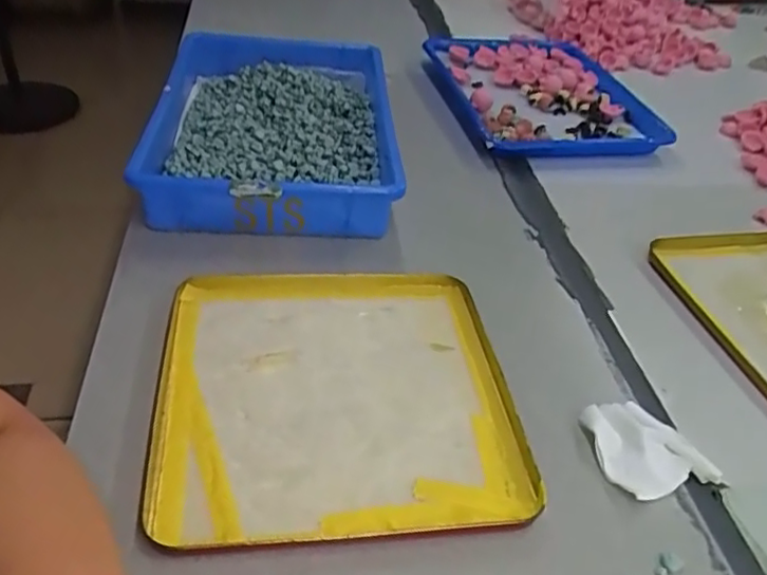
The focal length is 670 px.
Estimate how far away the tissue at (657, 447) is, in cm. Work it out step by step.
Edge pixels: (598, 405), (717, 484)
True size: about 9.9 cm
Apparent size = sqrt((717 - 598)^2 + (484 - 405)^2) = 143 px
Distance from the camera = focal length * true size / apparent size = 670 * 9.9 / 143 = 46.4 cm
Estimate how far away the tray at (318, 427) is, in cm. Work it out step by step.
Edge pixels: (144, 478), (541, 475)
True size: about 28.6 cm
Apparent size = sqrt((541 - 144)^2 + (478 - 475)^2) = 397 px
Distance from the camera = focal length * true size / apparent size = 670 * 28.6 / 397 = 48.3 cm
